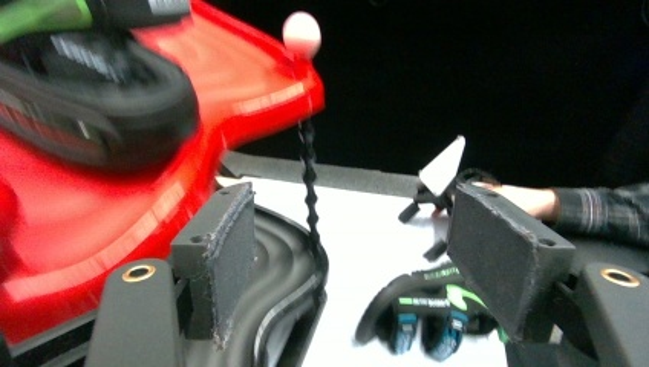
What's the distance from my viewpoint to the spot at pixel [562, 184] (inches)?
55.2
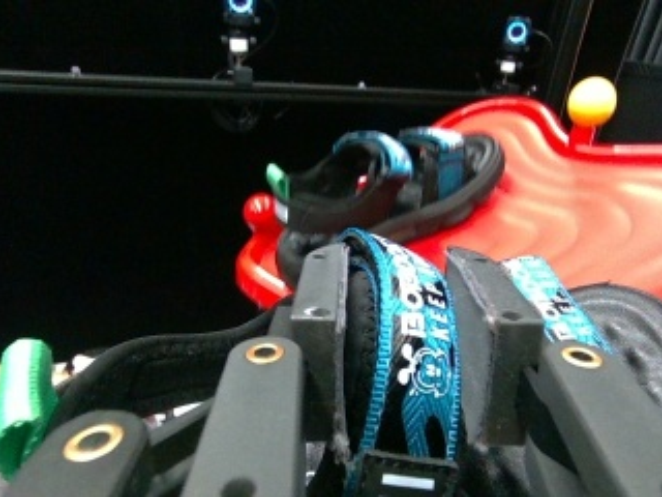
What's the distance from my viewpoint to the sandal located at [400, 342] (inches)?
3.5
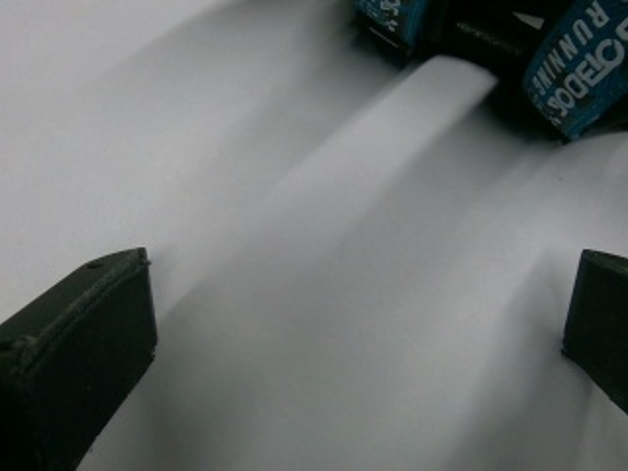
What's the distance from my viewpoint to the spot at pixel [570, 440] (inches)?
3.3
